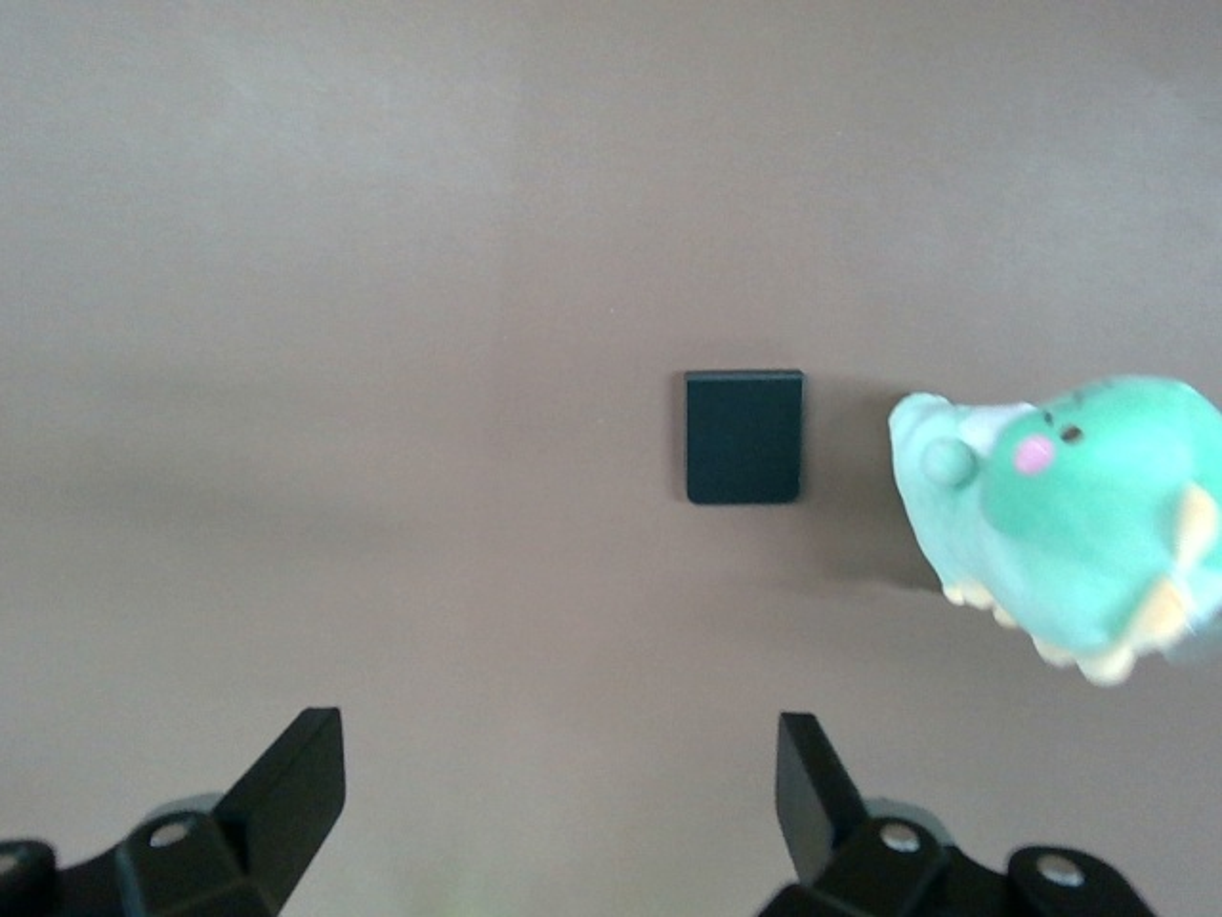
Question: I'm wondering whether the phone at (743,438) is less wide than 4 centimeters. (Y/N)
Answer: N

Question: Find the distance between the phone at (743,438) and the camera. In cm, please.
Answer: 46.5 centimeters

